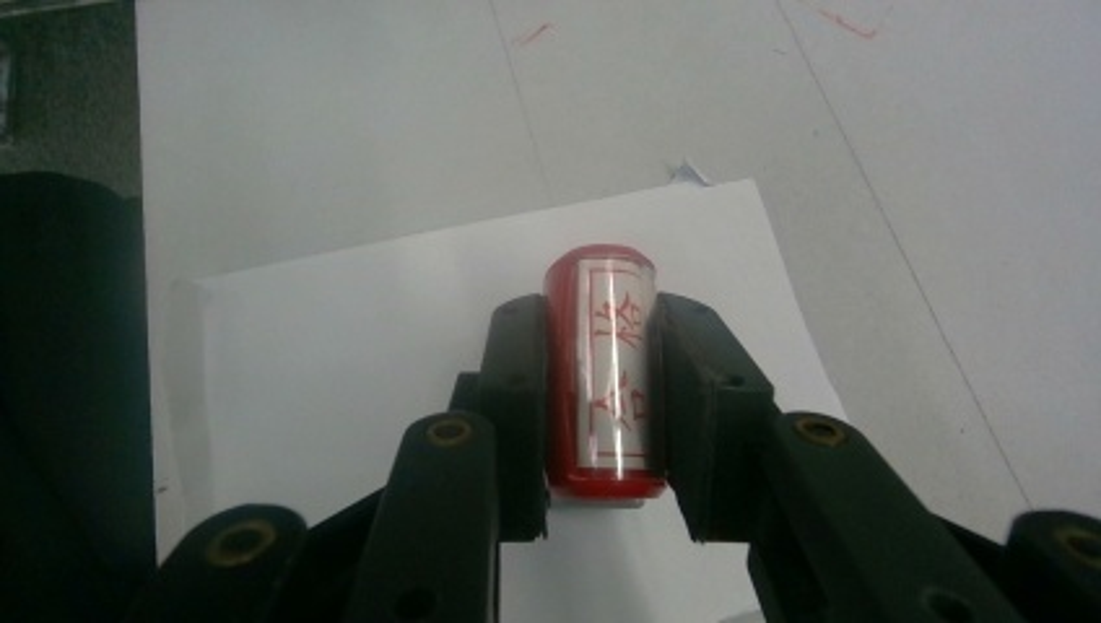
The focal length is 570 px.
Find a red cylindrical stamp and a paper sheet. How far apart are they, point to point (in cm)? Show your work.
Red cylindrical stamp: pixel (606, 465), depth ≈ 8.3 cm
Paper sheet: pixel (338, 333), depth ≈ 13.8 cm
Gap in the image plane ≈ 6.2 cm
Depth gap = 13.8 − 8.3 = 5.5 cm
Straight-line distance = √(gap in the image plane² + depth gap²) = √(6.2² + 5.5²) = 8.3 cm
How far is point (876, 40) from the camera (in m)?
0.180
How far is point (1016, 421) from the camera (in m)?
0.142
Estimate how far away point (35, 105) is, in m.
0.846
